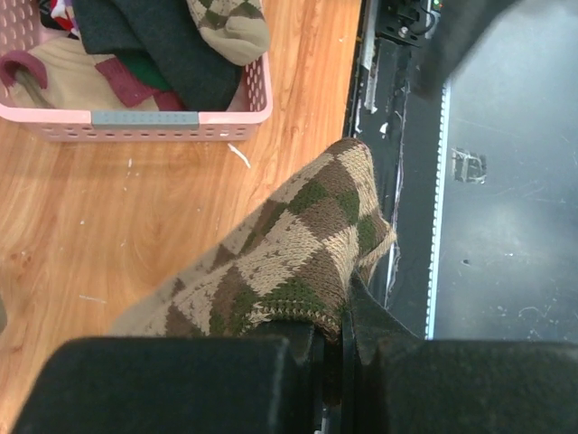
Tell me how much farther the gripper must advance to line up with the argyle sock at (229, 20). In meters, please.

approximately 0.265 metres

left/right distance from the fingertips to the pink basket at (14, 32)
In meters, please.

left by 0.270 metres

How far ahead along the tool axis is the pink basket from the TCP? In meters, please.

approximately 0.235 metres

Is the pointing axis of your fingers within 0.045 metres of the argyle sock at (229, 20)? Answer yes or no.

no

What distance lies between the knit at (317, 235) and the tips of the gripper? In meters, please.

approximately 0.052 metres

